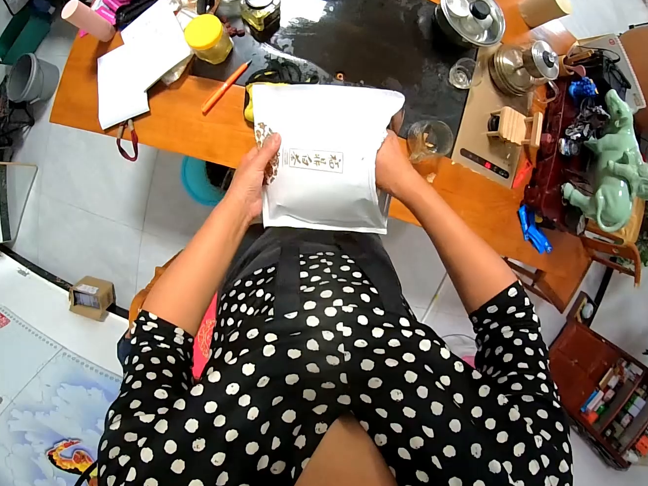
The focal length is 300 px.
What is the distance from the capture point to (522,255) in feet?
2.381

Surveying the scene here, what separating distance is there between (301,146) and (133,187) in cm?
125.3

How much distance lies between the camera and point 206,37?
1.355 feet

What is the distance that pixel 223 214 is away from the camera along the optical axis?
41.6cm

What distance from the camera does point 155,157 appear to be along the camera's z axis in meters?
1.250

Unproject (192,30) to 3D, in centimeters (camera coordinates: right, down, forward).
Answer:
(-23.8, -38.1, 40.6)

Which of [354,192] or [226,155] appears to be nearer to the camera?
[354,192]

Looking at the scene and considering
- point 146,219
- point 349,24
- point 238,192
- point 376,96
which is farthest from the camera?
point 146,219

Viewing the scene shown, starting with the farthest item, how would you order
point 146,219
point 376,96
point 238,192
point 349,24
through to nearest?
point 146,219, point 349,24, point 238,192, point 376,96

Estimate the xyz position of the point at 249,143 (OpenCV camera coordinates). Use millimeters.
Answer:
(-149, -196, 564)

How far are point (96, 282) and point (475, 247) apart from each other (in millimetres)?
1670

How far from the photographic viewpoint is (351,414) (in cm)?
22.7

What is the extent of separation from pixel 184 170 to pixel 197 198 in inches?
5.12

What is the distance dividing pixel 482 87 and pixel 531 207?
31.7cm

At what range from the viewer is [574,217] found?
595 mm

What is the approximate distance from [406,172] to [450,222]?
0.272ft

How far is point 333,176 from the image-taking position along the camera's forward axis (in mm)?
387

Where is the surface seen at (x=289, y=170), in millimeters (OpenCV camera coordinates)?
(-50, -106, 431)

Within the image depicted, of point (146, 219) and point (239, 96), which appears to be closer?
point (239, 96)

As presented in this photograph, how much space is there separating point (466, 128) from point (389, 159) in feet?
1.263

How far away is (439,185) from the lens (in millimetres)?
631

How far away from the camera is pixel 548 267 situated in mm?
761

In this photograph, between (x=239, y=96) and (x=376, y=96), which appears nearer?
(x=376, y=96)
